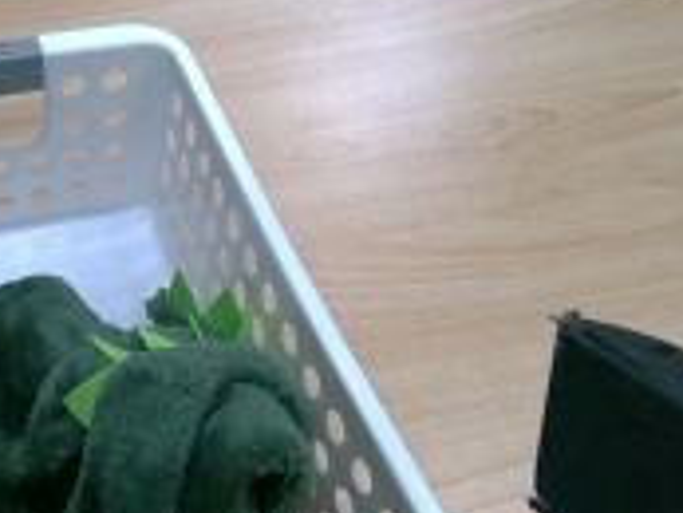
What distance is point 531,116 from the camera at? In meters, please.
Looks like 0.421 meters.

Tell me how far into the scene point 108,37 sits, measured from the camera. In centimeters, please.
The depth is 27.4 centimeters.

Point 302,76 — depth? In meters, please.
Close to 0.406 meters.

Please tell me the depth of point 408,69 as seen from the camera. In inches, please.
I'd estimate 16.7 inches.

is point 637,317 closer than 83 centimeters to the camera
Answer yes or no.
yes

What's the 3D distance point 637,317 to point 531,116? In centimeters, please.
Close to 11.4 centimeters.

